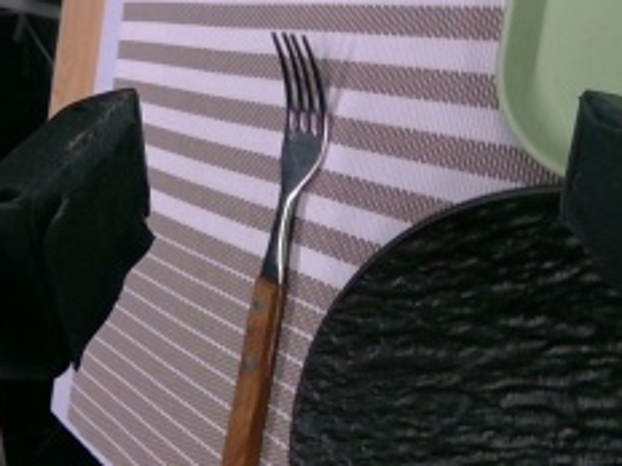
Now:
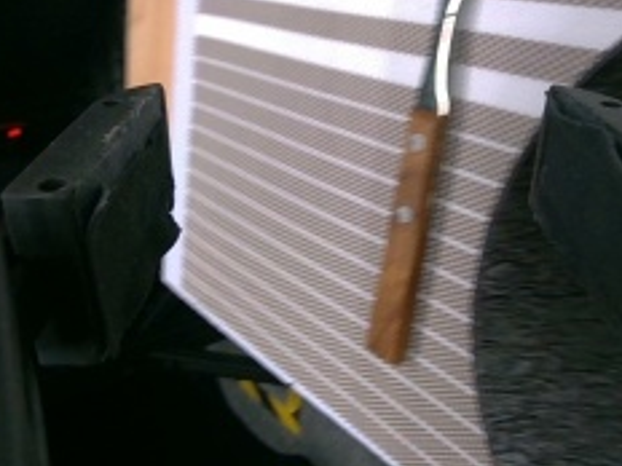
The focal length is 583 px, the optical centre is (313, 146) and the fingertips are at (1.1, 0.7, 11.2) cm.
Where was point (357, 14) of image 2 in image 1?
[223, 192]
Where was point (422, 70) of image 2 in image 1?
[267, 245]
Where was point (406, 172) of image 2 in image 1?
[251, 328]
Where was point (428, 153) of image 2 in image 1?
[268, 314]
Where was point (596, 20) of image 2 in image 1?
[381, 222]
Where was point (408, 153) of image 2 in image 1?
[252, 314]
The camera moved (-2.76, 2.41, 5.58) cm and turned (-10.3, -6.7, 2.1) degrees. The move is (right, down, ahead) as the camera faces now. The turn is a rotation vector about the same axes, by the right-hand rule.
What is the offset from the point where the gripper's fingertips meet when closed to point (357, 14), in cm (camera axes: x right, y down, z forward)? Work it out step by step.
In image 1: (223, 192)
Lens distortion: small
With the camera's turn undone = (223, 192) rotated by (10.3, 6.7, -2.1) degrees = (292, 89)
Disparity in y = 89 − 14 = 75 px
Pixels from centre = 89 − 146 = -57 px
Depth = (focal length × move down − pixels from centre × move ahead) / disparity = (583 × 2.41 − (-57) × 5.58) / 75 = (1405.03 − (-318.06)) / 75 = 1723.09 / 75 = 23.0 cm
Right of the camera = (x − centre x) × depth / focal length = (357 − 313) × 23.0 / 583 = 1.7 cm
Down from the camera = (y − centre y) × depth / focal length = (14 − 146) × 23.0 / 583 = -5.2 cm
From the fingertips = (right, down, depth) − fingertips = (1.7, -5.2, 23.0) − (1.1, 0.7, 11.2) = (0.6, -5.9, 11.8) cm
Between the fingers? no
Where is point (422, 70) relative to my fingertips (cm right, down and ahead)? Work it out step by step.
In image 1: (267, 245)
Lens distortion: small
With the camera's turn undone = (267, 245) rotated by (10.3, 6.7, -2.1) degrees = (337, 139)
Disparity in x = 337 − 422 = -85 px
Pixels from centre = 337 − 313 = 24 px
Depth = (focal length × move right − pixels from centre × move ahead) / disparity = (583 × (-2.76) − 24 × 5.58) / (-85) = (-1609.08 − 133.92) / (-85) = -1743 / (-85) = 20.5 cm
Right of the camera = (x − centre x) × depth / focal length = (422 − 313) × 20.5 / 583 = 3.8 cm
Down from the camera = (y − centre y) × depth / focal length = (70 − 146) × 20.5 / 583 = -2.7 cm
From the fingertips = (right, down, depth) − fingertips = (3.8, -2.7, 20.5) − (1.1, 0.7, 11.2) = (2.7, -3.4, 9.3) cm
Between the fingers? no
